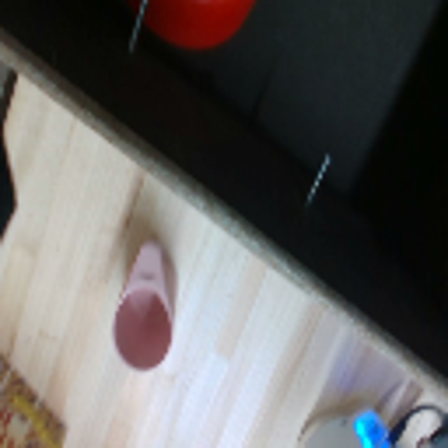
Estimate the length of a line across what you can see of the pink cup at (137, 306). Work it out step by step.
True size ≈ 6.6 cm
Edges: (120, 306), (169, 306)
Size in pixels = 169 - 120 = 49 px
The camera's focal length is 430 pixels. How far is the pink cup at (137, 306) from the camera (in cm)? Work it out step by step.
Distance from the camera = focal length × true size / size in pixels = 430 × 6.6 / 49 = 57.9 cm
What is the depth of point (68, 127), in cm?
57.8
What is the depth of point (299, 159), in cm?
37.7
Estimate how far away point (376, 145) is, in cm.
37.2
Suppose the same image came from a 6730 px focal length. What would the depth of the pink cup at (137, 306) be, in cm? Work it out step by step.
Distance from the camera = focal length × true size / size in pixels = 6730 × 6.6 / 49 = 906.5 cm
